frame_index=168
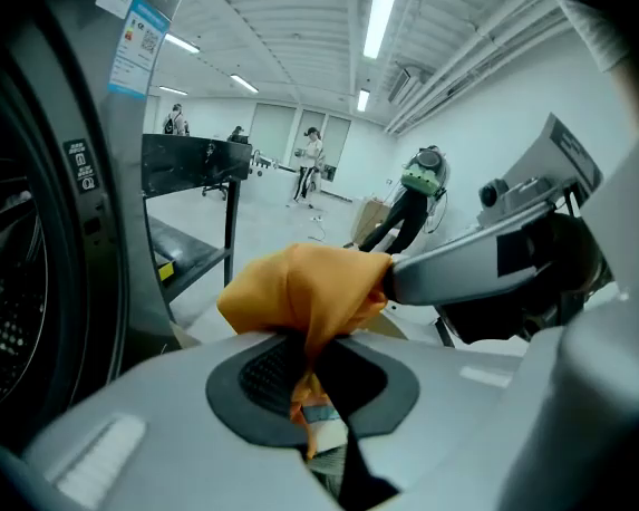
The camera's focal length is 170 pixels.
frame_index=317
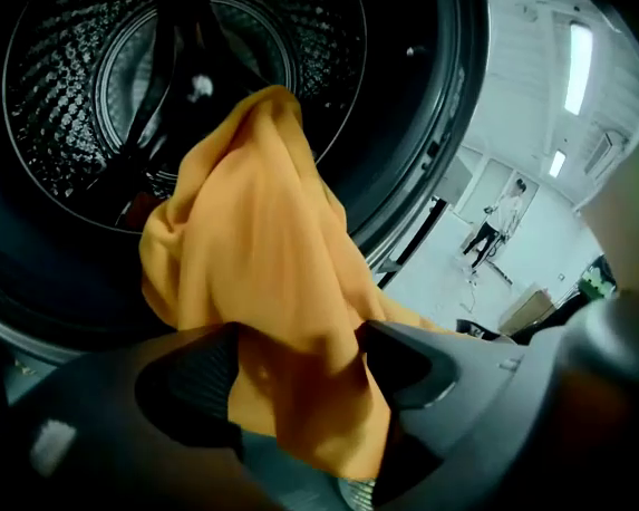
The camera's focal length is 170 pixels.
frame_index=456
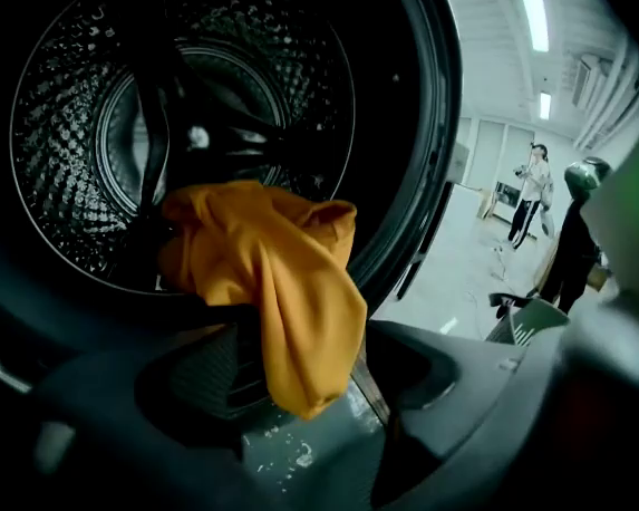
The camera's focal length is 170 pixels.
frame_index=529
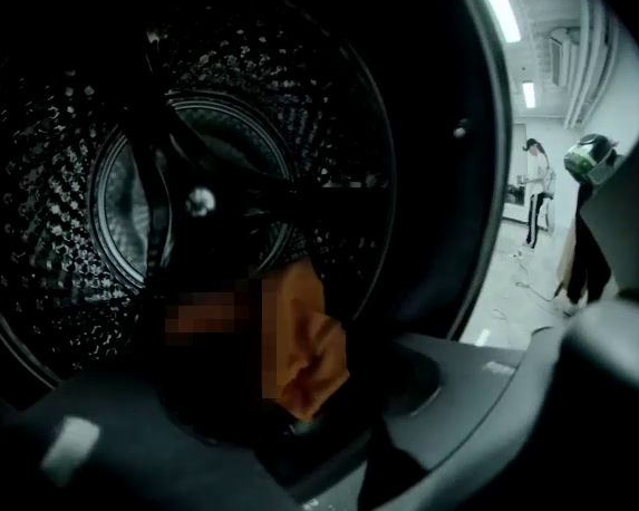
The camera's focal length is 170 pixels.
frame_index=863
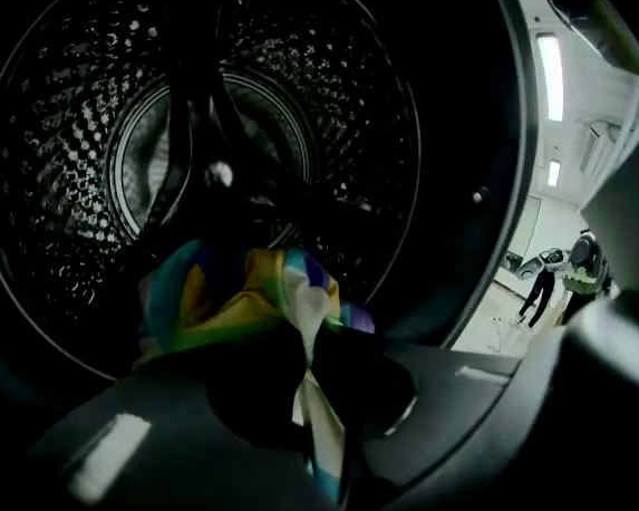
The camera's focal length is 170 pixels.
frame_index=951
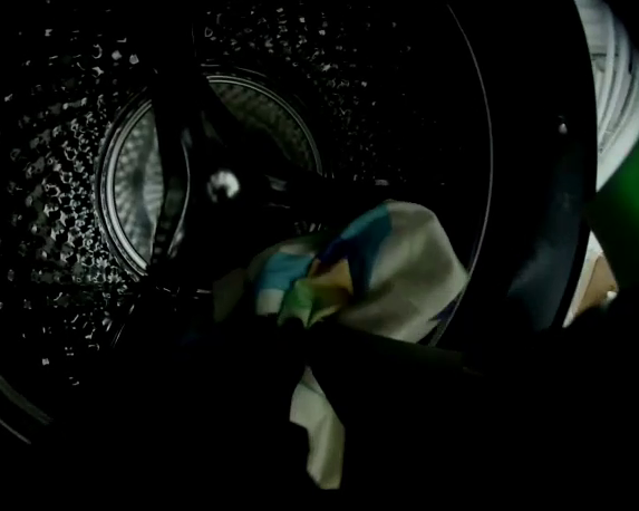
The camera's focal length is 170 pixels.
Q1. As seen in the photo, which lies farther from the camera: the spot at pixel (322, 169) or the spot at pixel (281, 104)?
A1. The spot at pixel (322, 169)

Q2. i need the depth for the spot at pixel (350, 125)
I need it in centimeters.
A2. About 26.8 cm

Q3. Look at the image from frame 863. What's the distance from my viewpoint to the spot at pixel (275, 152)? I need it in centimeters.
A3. About 38.4 cm

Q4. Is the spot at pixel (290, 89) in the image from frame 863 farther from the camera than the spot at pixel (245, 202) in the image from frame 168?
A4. No

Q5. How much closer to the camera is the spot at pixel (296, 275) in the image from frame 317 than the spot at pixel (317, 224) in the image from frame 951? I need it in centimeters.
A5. 37.0 cm

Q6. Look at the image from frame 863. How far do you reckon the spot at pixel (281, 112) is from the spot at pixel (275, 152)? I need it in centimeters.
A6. About 10.5 cm

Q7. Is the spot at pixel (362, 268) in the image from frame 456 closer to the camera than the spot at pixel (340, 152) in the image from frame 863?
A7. Yes

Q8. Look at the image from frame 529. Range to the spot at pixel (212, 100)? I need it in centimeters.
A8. About 25.2 cm

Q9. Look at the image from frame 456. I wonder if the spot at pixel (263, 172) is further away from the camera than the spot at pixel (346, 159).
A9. Yes

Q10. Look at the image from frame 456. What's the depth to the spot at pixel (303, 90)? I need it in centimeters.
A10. About 28.0 cm

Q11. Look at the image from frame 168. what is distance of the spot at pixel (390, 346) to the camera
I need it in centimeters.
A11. About 7.5 cm

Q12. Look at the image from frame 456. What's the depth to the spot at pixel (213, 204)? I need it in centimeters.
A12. About 11.2 cm

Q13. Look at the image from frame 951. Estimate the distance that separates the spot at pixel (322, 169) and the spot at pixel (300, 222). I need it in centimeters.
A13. About 15.4 cm

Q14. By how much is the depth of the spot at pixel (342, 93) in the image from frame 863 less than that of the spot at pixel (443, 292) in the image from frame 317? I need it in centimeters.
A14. 128.5 cm

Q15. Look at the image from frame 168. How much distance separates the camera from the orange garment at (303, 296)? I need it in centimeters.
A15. About 9.4 cm

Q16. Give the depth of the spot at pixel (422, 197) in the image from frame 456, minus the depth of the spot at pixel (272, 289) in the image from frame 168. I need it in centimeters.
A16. 8.2 cm

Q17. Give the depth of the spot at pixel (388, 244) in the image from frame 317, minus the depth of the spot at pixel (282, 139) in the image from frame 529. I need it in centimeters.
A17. -16.9 cm

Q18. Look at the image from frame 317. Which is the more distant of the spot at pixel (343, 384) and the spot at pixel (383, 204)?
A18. The spot at pixel (383, 204)

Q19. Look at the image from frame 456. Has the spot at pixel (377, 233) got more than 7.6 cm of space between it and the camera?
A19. Yes

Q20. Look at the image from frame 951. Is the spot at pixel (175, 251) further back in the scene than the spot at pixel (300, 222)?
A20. No

